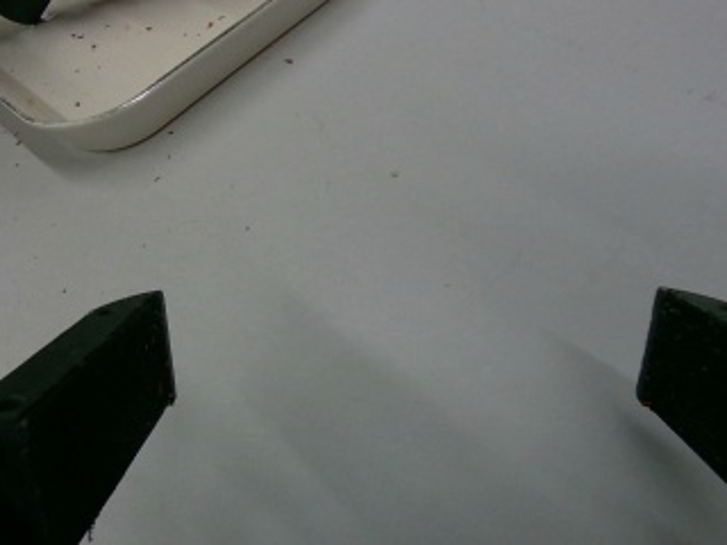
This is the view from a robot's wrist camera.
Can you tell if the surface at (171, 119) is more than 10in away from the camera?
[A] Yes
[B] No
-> [B] No
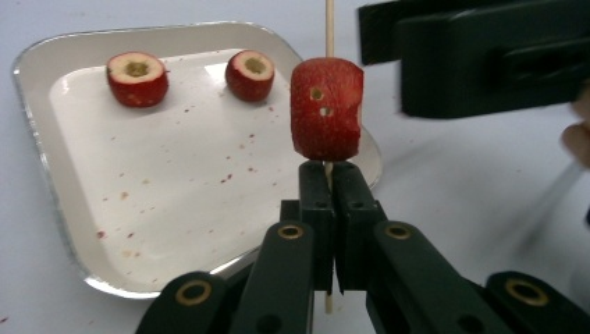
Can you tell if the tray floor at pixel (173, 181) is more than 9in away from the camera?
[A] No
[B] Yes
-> [A] No
